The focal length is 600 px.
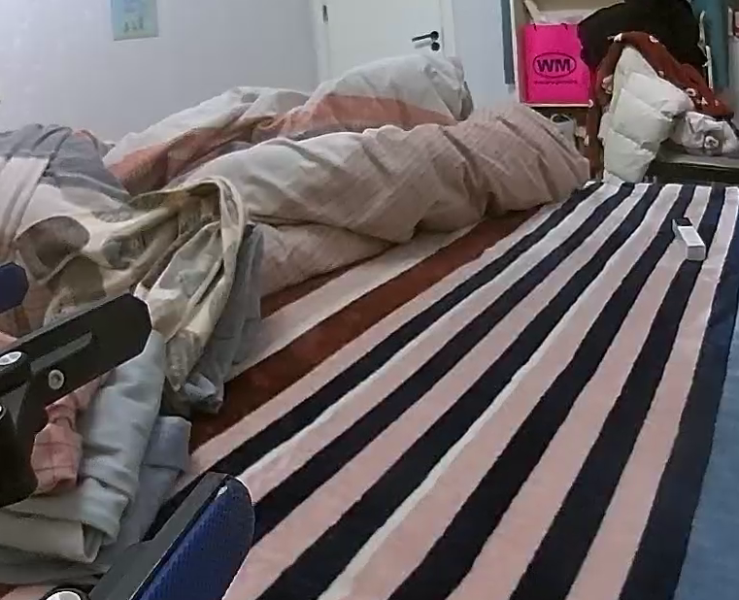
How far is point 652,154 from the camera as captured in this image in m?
1.79

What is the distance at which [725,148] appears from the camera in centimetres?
167.6

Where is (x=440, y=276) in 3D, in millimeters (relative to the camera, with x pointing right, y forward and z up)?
(103, 870, 35)

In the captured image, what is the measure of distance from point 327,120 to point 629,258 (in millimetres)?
536

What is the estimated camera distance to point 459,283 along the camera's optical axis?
832 millimetres

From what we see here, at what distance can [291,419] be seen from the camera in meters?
0.55

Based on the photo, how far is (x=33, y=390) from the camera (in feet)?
0.42

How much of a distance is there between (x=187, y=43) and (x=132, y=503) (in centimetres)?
288.5

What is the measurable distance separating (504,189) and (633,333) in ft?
1.58

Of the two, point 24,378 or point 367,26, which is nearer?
point 24,378

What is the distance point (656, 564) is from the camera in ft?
1.03

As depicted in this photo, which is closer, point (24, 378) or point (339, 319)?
point (24, 378)

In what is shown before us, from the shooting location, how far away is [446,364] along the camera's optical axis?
619 millimetres

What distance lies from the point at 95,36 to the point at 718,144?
258.4 cm

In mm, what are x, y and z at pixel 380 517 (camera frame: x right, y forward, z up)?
(4, 406, -154)

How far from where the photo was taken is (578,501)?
387mm

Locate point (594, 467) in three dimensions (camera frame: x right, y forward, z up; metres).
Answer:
(0.168, 0.420, -0.129)

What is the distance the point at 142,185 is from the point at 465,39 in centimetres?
264.9

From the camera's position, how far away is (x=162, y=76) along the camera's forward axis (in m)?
2.69

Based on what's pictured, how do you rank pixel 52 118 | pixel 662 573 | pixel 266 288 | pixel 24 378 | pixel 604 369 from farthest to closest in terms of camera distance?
pixel 52 118 → pixel 266 288 → pixel 604 369 → pixel 662 573 → pixel 24 378

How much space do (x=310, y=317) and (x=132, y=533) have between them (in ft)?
1.38

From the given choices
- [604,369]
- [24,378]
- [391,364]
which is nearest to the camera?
[24,378]

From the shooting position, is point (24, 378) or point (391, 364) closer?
point (24, 378)
